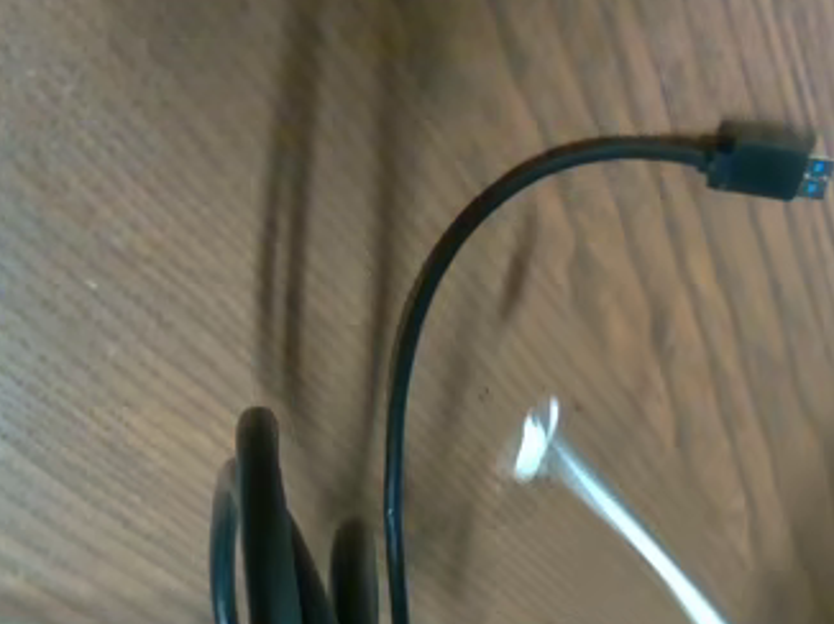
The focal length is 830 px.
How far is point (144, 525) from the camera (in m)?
0.21
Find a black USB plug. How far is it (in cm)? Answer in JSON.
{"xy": [761, 164], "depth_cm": 24.2}
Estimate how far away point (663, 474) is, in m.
0.30
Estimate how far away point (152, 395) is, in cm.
19.7
